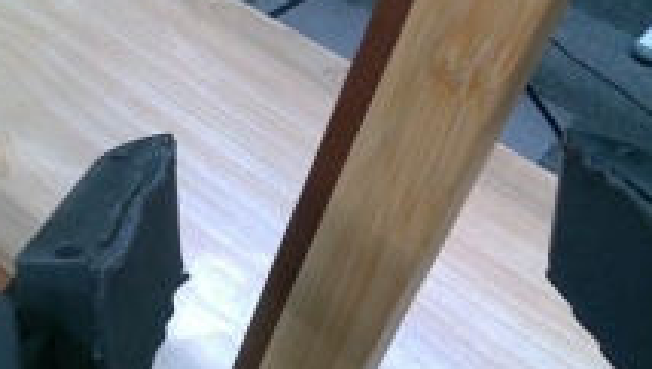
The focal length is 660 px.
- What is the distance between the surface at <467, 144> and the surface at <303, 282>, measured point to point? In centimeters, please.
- Roughly 4.0 centimeters in a straight line.
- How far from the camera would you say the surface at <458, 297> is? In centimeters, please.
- It's about 29.6 centimeters away.
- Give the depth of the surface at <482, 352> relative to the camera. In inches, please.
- It's 11.0 inches away.
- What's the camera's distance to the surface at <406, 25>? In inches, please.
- Roughly 3.8 inches from the viewpoint.
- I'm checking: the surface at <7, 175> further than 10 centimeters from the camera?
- yes
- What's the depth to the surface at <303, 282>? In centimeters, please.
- About 11.8 centimeters from the camera.
